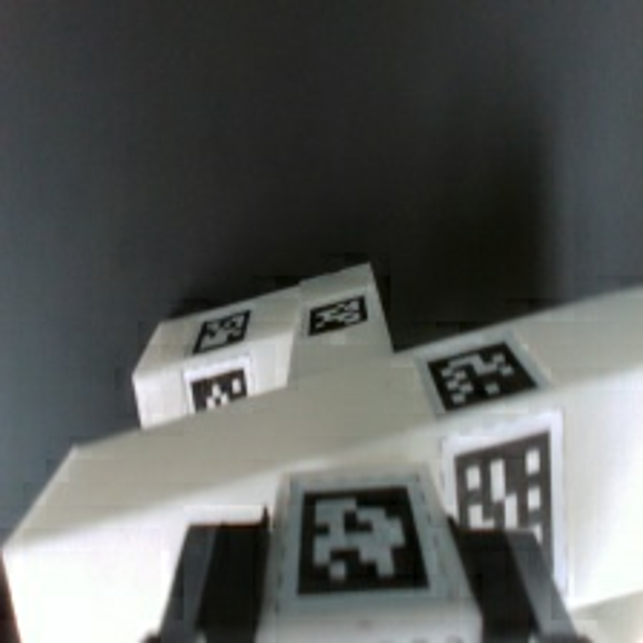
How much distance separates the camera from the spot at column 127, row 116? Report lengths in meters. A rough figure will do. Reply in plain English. Roughly 0.18 metres.
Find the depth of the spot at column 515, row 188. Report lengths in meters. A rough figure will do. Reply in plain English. Roughly 0.19 metres.
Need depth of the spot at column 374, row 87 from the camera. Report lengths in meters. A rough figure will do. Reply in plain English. Around 0.18 metres.
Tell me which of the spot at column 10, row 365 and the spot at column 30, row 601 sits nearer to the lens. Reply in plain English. That would be the spot at column 30, row 601.
